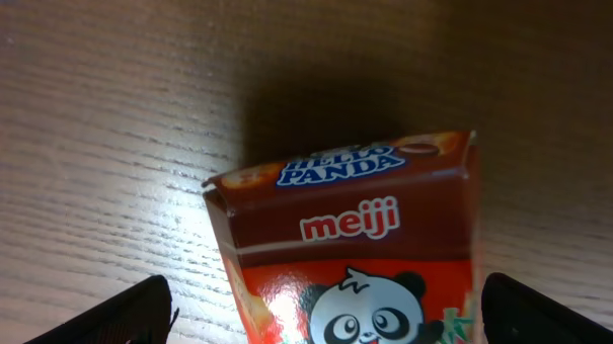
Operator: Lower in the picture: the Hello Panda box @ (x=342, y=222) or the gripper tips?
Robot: the gripper tips
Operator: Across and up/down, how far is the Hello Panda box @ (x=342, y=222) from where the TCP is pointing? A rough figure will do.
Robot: right: 0 inches, up: 1 inch
